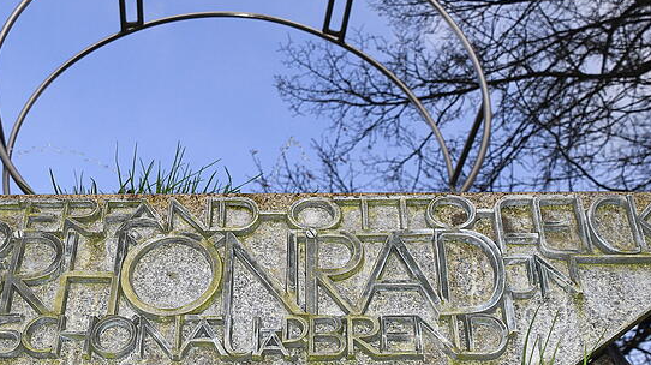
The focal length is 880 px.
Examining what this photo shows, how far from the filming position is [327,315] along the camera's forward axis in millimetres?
2073

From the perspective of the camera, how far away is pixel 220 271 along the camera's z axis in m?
2.13

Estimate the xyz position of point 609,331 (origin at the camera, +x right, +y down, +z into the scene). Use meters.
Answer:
(0.65, 0.34, 2.07)

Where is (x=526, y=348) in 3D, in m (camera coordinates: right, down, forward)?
(0.46, 0.38, 2.06)

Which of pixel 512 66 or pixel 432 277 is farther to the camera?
pixel 512 66

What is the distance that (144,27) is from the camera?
126 inches

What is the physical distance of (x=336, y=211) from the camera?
2.24 metres

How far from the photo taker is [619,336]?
82.4 inches

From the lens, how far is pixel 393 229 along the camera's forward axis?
2216 millimetres

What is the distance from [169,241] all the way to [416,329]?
2.10 feet

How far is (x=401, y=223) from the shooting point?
223cm

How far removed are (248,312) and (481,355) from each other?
21.3 inches

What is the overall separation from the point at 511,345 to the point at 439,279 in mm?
221

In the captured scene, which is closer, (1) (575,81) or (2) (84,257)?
(2) (84,257)

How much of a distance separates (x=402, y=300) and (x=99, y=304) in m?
0.72

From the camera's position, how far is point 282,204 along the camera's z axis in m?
2.25

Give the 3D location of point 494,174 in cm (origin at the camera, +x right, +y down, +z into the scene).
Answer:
(95, -5, 503)

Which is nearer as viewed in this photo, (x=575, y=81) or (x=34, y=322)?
(x=34, y=322)

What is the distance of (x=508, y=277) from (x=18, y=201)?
1.26 m

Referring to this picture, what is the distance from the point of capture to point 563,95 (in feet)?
16.5

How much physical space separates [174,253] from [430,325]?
64 cm
